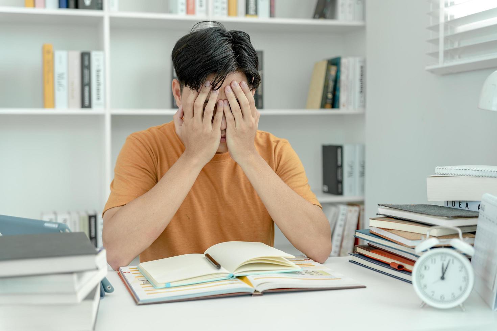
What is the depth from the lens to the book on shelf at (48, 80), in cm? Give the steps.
Edges: (47, 43), (49, 108)
Real size parallel to the image plane ~ 25.9 cm
Size in pixels = sqrt((49 - 47)**2 + (108 - 43)**2) = 65 px
Focal length ~ 500 px
Depth = focal length * real size / size in pixels = 500 * 25.9 / 65 = 199.2 cm
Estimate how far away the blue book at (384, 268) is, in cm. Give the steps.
Edges: (351, 256), (411, 278)
Real size parallel to the image plane ~ 12.6 cm
Size in pixels = sqrt((411 - 351)**2 + (278 - 256)**2) = 64 px
Depth = focal length * real size / size in pixels = 500 * 12.6 / 64 = 98.4 cm
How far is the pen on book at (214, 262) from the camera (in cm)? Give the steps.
Edges: (205, 253), (220, 268)
Real size parallel to the image plane ~ 3.9 cm
Size in pixels = sqrt((220 - 205)**2 + (268 - 253)**2) = 21 px
Depth = focal length * real size / size in pixels = 500 * 3.9 / 21 = 92.9 cm
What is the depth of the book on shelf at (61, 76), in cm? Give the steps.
Edges: (60, 50), (60, 109)
Real size parallel to the image plane ~ 23.6 cm
Size in pixels = 109 - 50 = 59 px
Depth = focal length * real size / size in pixels = 500 * 23.6 / 59 = 200.0 cm
